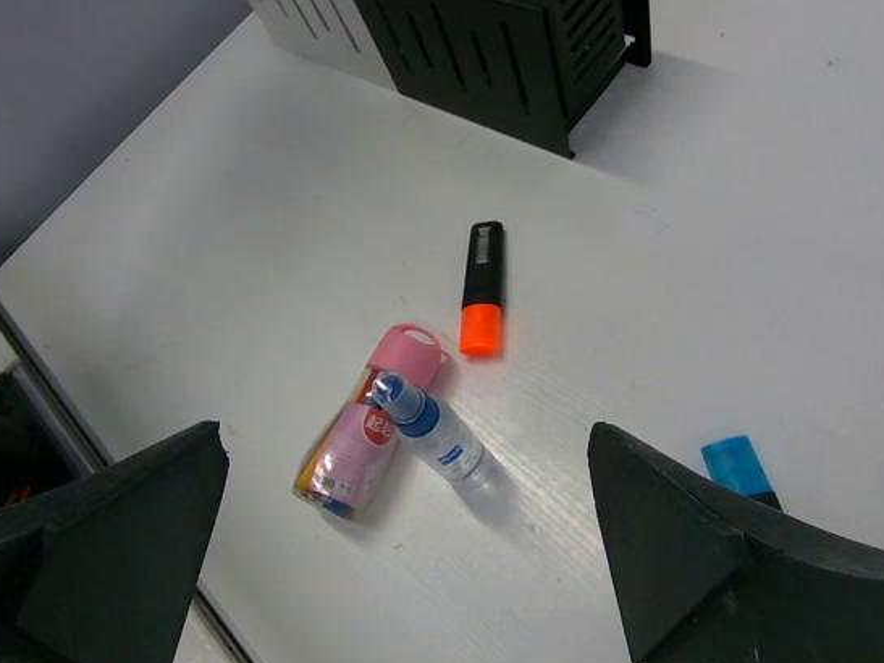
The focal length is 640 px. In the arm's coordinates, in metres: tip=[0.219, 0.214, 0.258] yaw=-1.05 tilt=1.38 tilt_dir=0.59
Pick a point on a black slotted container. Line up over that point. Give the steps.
Black slotted container: at (517, 52)
Where the gripper would land: (569, 590)
Offset right in the image ~ 0.015 m (measured parallel to the ground, though from here the point appears left of the landing spot)
Offset up in the image ~ 0.314 m
Image right, in the arm's axes = (cos(yaw), sin(yaw)) = (cos(-1.05), sin(-1.05)) = (0.498, -0.867)
Image up, in the arm's axes = (-sin(yaw), cos(yaw)) = (0.867, 0.498)
Move = offset right * image right + offset up * image up = 0.015 * (0.498, -0.867) + 0.314 * (0.867, 0.498) = (0.280, 0.143) m
New position = tip + move = (0.219, 0.214) + (0.280, 0.143) = (0.499, 0.357) m
Distance to move = sqrt(0.280**2 + 0.143**2) = 0.314 m
Lined up to begin with (within 0.02 m)? 0.314 >= 0.02, so no
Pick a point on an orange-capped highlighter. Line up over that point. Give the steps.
Orange-capped highlighter: at (485, 264)
Where the gripper would land: (569, 590)
Offset right in the image ~ -0.034 m
Offset up in the image ~ 0.213 m
Image right, in the arm's axes = (cos(yaw), sin(yaw)) = (cos(-1.05), sin(-1.05)) = (0.498, -0.867)
Image up, in the arm's axes = (-sin(yaw), cos(yaw)) = (0.867, 0.498)
Move = offset right * image right + offset up * image up = -0.034 * (0.498, -0.867) + 0.213 * (0.867, 0.498) = (0.168, 0.136) m
New position = tip + move = (0.219, 0.214) + (0.168, 0.136) = (0.387, 0.350) m
Distance to move = sqrt(0.168**2 + 0.136**2) = 0.216 m
Lined up to begin with (within 0.02 m)? 0.216 >= 0.02, so no
